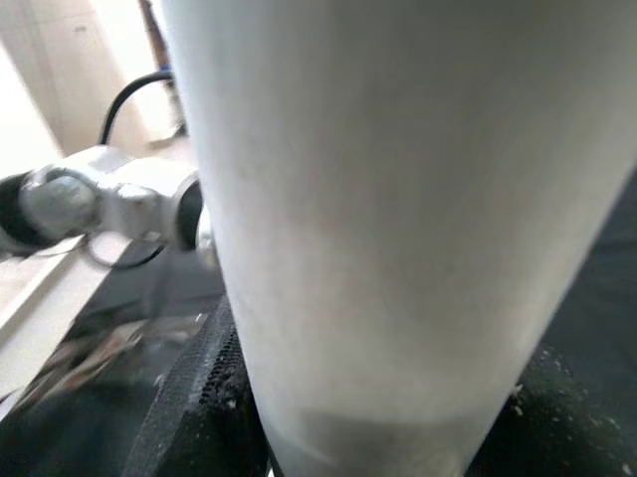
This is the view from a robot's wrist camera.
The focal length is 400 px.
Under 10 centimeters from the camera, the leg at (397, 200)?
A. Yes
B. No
A.
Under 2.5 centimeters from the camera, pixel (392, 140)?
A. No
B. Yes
A.
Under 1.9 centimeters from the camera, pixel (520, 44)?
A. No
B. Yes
A.
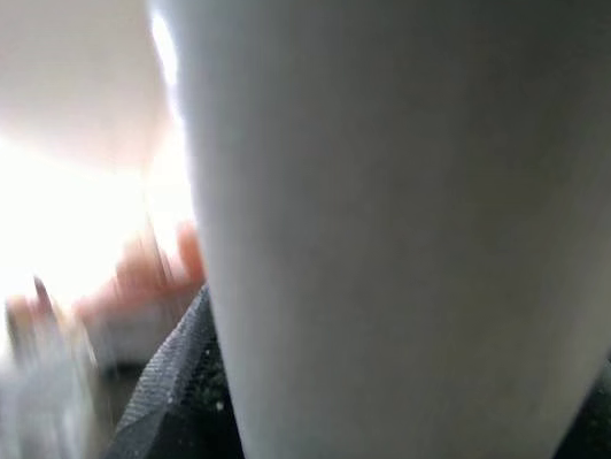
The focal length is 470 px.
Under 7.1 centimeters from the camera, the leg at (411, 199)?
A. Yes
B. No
A.
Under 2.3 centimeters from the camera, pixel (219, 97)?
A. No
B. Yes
A.
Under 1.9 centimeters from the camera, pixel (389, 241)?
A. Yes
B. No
B.
